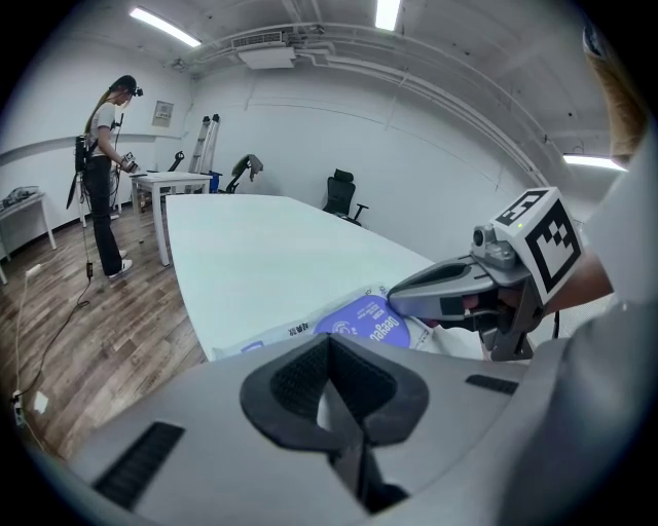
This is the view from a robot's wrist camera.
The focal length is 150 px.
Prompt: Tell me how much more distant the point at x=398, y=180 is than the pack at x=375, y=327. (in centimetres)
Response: 219 cm

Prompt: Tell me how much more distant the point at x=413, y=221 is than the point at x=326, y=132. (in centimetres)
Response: 41 cm

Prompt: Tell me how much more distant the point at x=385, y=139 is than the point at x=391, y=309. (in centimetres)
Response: 192 cm

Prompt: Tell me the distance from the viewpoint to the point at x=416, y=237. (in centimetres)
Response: 267 cm

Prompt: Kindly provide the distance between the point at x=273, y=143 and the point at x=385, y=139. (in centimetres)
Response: 191 cm

